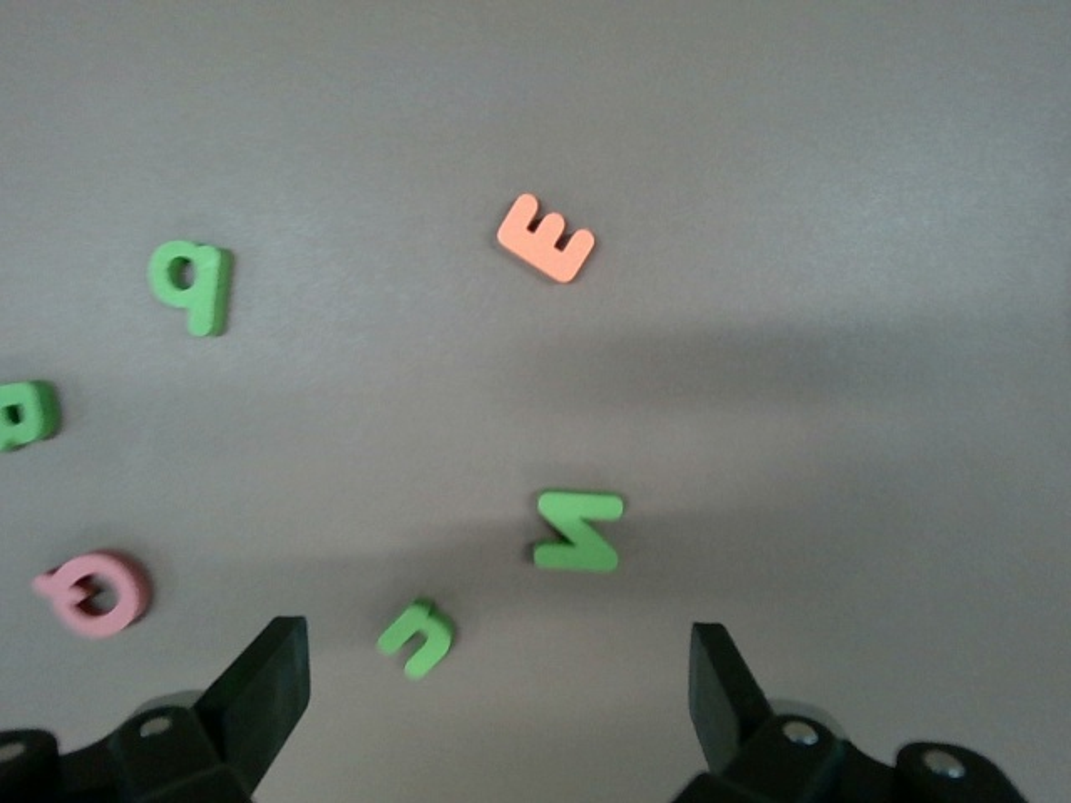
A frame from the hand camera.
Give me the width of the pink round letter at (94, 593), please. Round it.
roughly 3 cm
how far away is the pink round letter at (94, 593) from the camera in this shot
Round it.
roughly 25 cm
